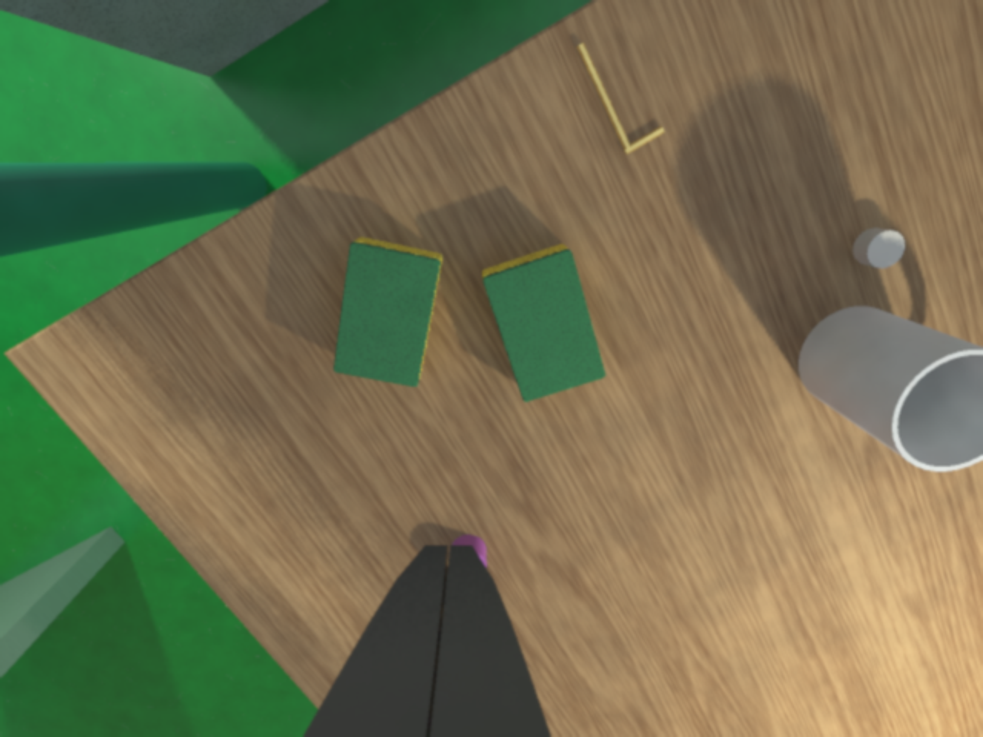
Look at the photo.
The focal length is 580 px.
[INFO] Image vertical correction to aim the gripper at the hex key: Up.
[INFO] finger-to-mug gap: 0.337 m.
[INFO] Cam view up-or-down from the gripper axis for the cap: Up.
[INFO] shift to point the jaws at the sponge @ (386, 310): 0.060 m left and 0.003 m up.
